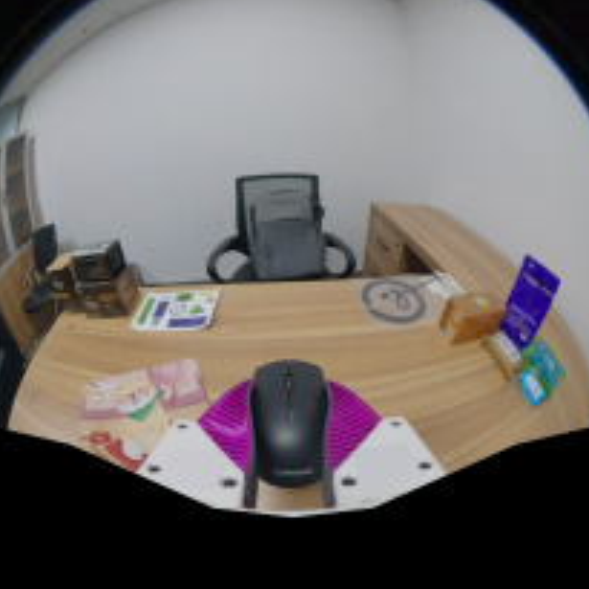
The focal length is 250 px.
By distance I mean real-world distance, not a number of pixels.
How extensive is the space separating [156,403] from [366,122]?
1.726m

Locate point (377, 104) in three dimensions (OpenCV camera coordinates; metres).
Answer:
(0.539, -1.215, 1.199)

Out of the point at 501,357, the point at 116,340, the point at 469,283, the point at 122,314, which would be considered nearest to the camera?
the point at 501,357

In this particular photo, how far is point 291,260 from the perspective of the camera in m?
1.083

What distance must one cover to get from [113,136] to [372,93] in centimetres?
178.6

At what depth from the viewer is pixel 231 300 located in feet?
1.833

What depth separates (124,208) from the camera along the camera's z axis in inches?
57.28

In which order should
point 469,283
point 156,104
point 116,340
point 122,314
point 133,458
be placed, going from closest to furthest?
point 133,458 < point 116,340 < point 122,314 < point 469,283 < point 156,104

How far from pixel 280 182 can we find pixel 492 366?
1167 millimetres

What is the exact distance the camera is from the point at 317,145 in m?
1.368

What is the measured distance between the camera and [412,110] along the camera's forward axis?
3.951ft

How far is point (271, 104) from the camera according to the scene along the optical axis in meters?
1.193

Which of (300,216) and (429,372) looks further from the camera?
(300,216)

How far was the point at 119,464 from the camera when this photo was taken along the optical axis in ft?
0.736

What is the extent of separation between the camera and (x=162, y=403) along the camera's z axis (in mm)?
331

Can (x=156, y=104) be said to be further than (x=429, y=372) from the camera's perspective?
Yes

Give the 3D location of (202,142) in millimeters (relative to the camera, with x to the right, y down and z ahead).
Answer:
(-577, -952, 1288)

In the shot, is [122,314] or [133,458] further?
[122,314]

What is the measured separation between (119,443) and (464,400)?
560 mm

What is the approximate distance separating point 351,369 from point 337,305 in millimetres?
170

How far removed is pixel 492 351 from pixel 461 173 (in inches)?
43.16

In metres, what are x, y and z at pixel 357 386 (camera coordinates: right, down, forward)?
(0.100, 0.146, 0.373)

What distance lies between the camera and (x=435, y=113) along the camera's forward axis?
103.3 cm
